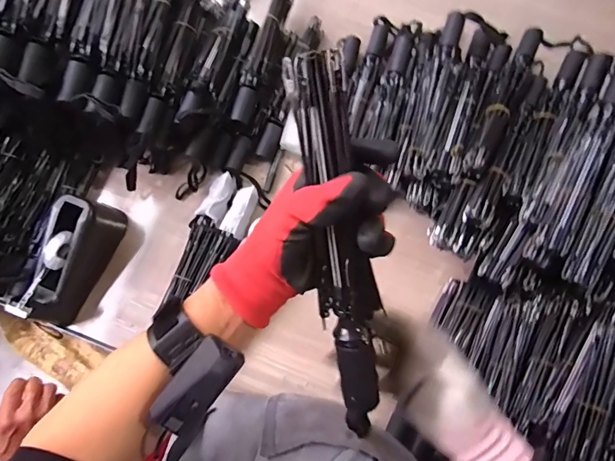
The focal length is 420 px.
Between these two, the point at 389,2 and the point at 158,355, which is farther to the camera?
the point at 389,2

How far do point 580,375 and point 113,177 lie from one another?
2.815ft

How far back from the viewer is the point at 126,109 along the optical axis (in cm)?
61.9

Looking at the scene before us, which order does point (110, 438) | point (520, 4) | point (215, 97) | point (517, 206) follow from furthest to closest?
point (520, 4)
point (215, 97)
point (517, 206)
point (110, 438)

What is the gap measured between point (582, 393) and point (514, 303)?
0.146 m

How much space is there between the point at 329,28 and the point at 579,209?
532 millimetres

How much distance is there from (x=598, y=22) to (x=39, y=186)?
3.424 ft

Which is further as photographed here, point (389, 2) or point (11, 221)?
point (389, 2)

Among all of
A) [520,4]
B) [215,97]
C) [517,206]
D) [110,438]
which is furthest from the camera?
[520,4]

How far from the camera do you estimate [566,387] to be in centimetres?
54.7

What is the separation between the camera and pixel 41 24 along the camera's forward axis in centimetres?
56.5

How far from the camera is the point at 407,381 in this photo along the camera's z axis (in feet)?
1.228

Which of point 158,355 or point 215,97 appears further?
point 215,97

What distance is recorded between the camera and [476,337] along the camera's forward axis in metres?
0.632

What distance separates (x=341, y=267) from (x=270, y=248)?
0.055 metres

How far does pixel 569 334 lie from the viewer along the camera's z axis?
58.7 cm

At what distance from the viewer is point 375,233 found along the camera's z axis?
28.9cm

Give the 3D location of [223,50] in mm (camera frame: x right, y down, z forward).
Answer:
(-139, -297, 695)

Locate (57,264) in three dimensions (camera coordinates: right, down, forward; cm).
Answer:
(-37.5, 5.1, 63.3)

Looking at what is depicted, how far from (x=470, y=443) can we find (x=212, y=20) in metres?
0.711

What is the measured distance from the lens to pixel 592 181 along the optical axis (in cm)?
56.7

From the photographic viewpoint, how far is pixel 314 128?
28.9 cm

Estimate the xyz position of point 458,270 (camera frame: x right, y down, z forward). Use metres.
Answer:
(0.251, 0.066, 0.701)
